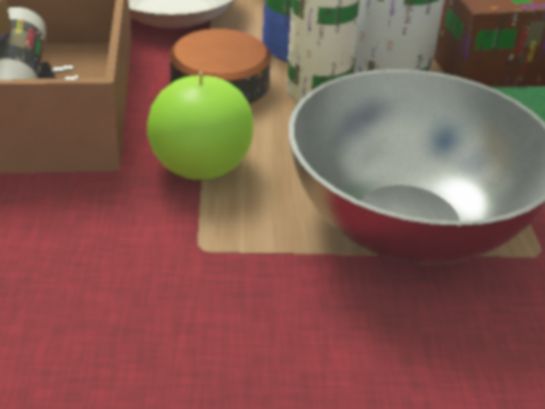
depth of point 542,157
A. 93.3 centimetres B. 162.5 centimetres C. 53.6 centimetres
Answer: C
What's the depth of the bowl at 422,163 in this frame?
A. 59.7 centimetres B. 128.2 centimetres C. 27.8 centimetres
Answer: A
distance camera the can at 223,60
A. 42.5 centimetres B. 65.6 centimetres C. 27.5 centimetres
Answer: B
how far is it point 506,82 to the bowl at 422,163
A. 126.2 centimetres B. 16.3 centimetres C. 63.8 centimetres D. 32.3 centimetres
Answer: B
